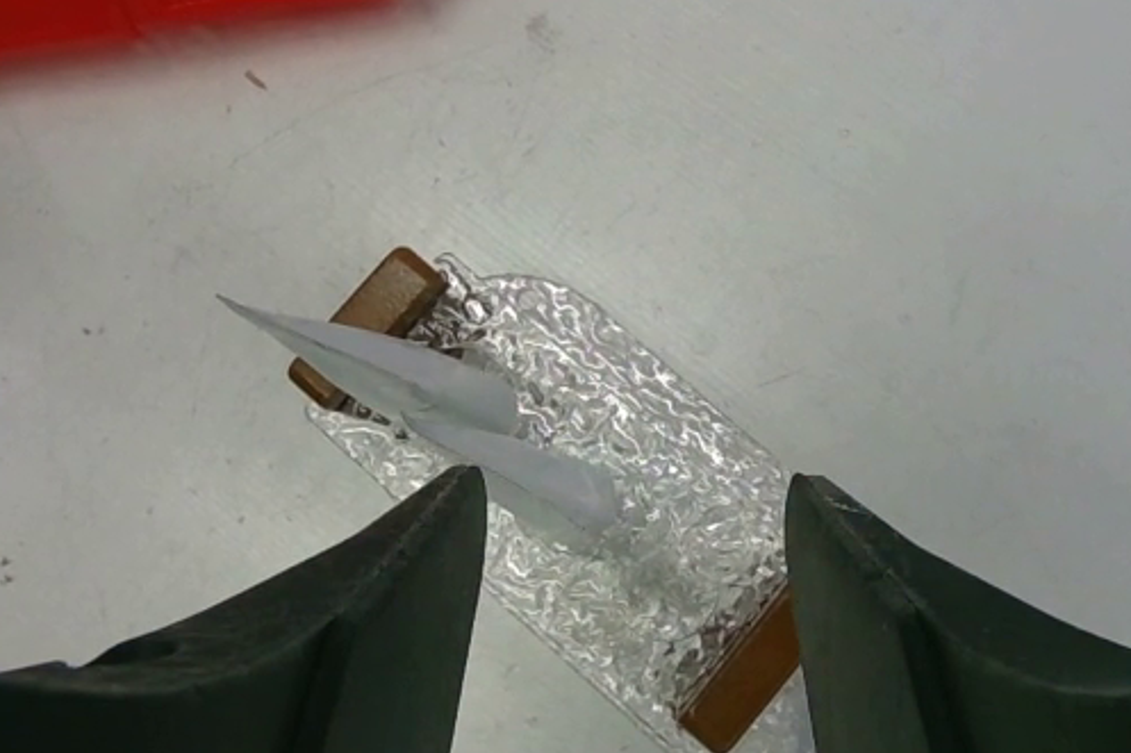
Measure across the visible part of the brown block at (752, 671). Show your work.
Real size ≈ 2.0 cm
Edges: (727, 651), (777, 691)
Size in pixels = √((777 − 727)² + (691 − 651)²) = 64 px
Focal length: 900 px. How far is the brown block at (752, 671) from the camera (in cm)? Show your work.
Distance from the camera = focal length × real size / size in pixels = 900 × 2.0 / 64 = 28.1 cm
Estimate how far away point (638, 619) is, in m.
0.36
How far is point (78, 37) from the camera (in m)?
0.36
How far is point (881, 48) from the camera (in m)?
0.39
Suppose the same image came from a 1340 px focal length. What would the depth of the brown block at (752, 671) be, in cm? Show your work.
Distance from the camera = focal length × real size / size in pixels = 1340 × 2.0 / 64 = 41.9 cm
